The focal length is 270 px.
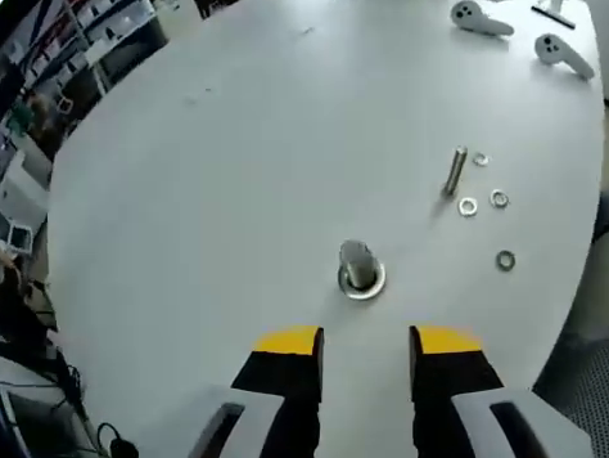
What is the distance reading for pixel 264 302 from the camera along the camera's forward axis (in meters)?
0.228

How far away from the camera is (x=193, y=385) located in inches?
8.28

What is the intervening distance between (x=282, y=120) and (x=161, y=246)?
0.212 metres

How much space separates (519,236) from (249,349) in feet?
0.842

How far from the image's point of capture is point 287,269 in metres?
0.236

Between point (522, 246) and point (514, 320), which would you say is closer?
point (514, 320)

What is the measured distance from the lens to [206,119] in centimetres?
37.7

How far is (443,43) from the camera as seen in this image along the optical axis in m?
0.338

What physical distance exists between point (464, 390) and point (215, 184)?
305 millimetres

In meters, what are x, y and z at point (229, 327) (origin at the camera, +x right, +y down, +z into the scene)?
(-0.070, 0.087, 0.226)

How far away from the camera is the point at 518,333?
0.155m

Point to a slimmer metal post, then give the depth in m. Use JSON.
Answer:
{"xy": [454, 173], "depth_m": 0.193}

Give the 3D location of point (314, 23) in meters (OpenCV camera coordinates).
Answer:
(-0.003, -0.434, 0.464)

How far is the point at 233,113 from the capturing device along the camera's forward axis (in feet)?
1.185

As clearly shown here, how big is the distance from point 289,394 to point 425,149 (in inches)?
10.19

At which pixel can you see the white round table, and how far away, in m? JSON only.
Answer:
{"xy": [229, 151], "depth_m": 0.324}

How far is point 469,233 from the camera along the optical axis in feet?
0.667

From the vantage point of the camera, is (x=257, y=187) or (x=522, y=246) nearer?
(x=522, y=246)

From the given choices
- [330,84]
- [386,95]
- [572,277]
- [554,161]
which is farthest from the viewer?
[330,84]
